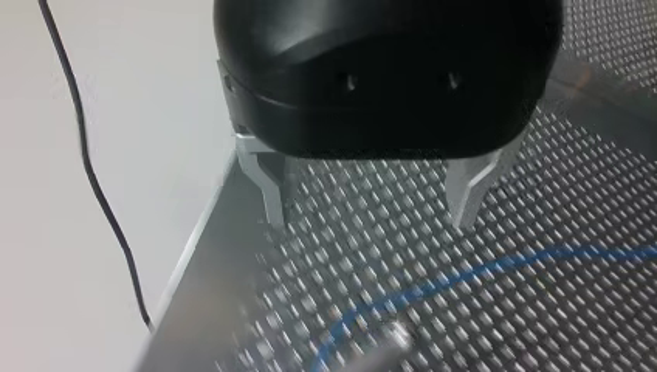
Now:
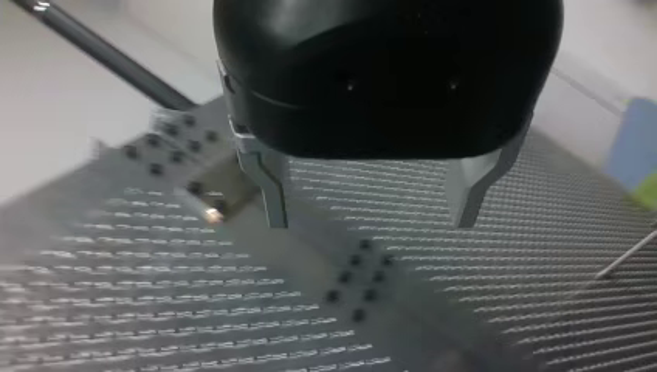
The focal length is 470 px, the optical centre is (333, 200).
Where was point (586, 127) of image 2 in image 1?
out of view
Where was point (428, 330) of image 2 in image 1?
[585, 98]
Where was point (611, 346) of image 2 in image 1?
out of view
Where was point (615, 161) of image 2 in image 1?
out of view
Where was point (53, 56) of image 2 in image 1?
out of view
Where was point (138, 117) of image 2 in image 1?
out of view
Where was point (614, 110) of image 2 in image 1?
out of view
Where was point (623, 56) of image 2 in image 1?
out of view
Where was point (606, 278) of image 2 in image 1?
out of view
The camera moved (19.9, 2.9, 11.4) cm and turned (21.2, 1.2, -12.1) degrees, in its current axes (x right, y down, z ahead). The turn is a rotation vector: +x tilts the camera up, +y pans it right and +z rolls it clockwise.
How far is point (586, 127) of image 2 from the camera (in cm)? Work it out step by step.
Same point in image 1: out of view, so can't triangulate
Depth by eye ~ 143.6 cm
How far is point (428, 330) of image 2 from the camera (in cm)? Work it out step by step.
Same point in image 1: (585, 98)
Lens distortion: small
Without the rotation = (585, 98) rotated by (-21.2, -1.2, 12.1) degrees = (572, 327)
Disparity in x = 572 - 428 = 144 px
Pixels from centre = 572 - 333 = 239 px
Depth = (focal length * move right - pixels from centre * move ahead) / disparity = (470 * 19.9 - 239 * 11.4) / 144 = (9353 - 2724.6) / 144 = 6628.4 / 144 = 46.0 cm
